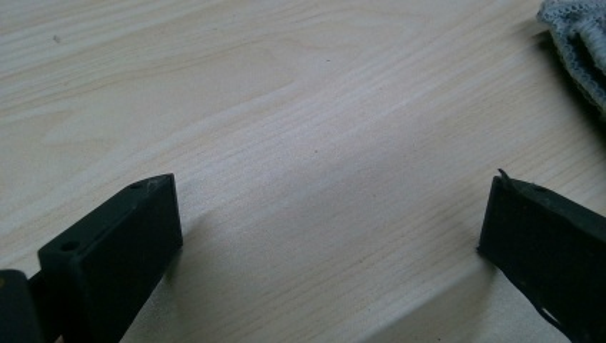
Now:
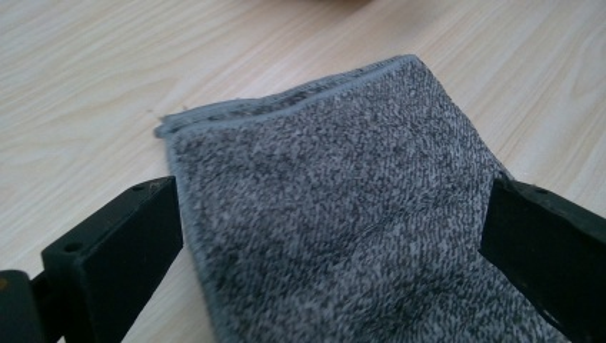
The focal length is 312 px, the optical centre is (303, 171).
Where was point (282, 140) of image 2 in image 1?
out of view
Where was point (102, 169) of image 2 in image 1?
[452, 48]
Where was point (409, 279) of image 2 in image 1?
out of view
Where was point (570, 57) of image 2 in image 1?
out of view
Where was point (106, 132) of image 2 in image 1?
[447, 13]
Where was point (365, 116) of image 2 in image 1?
out of view
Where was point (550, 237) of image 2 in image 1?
on the gripper
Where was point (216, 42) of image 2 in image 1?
out of view
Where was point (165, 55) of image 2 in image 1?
out of view
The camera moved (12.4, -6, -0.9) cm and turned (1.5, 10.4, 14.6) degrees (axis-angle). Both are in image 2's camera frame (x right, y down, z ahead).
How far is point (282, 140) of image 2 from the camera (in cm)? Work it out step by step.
Match in image 1: out of view, so can't triangulate
Depth by eye ≈ 15.2 cm
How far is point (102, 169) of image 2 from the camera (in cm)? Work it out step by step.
Match in image 1: (452, 48)
Lens distortion: small
Without the rotation = (452, 48) rotated by (-1.5, -10.4, -14.6) degrees = (355, 40)
Disparity in x = 355 − 102 = 253 px
Pixels from centre = 355 − 303 = 52 px
Depth = (focal length × move right − pixels from centre × move ahead) ÷ disparity = (312 × 12.4 − 52 × (-0.9)) ÷ 253 = (3868.8 − (-46.8)) ÷ 253 = 3915.6 ÷ 253 = 15.5 cm
